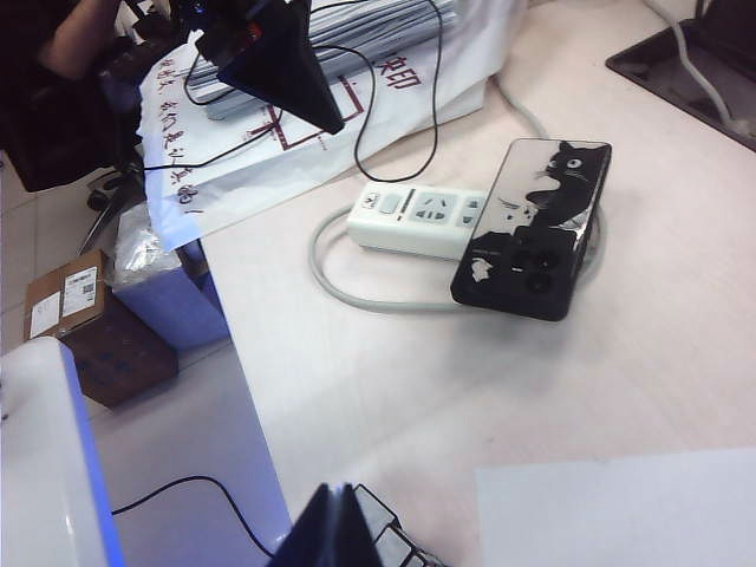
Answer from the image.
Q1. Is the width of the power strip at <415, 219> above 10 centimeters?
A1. no

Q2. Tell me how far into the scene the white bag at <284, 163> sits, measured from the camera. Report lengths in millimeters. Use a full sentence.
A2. The camera is separated from the white bag at <284, 163> by 572 millimeters.

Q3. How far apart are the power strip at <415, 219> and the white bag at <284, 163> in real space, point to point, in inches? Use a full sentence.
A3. The power strip at <415, 219> and the white bag at <284, 163> are 7.8 inches apart.

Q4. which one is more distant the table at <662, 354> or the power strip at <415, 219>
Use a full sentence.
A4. In terms of distance to the camera, between the table at <662, 354> and the power strip at <415, 219> the larger belongs to the power strip.

